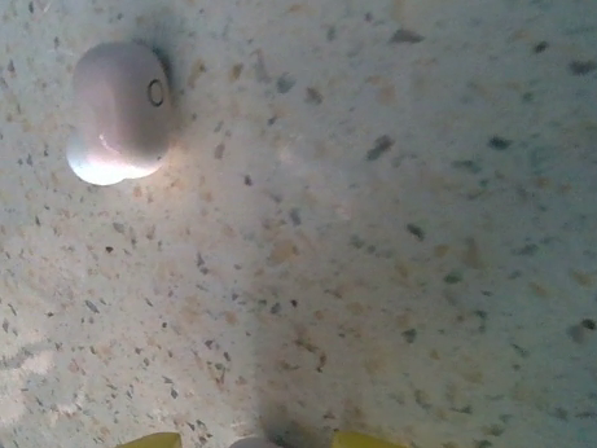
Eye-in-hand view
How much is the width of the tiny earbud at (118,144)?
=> 0.015 m
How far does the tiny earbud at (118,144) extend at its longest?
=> 0.023 m
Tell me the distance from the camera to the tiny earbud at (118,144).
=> 0.082 m
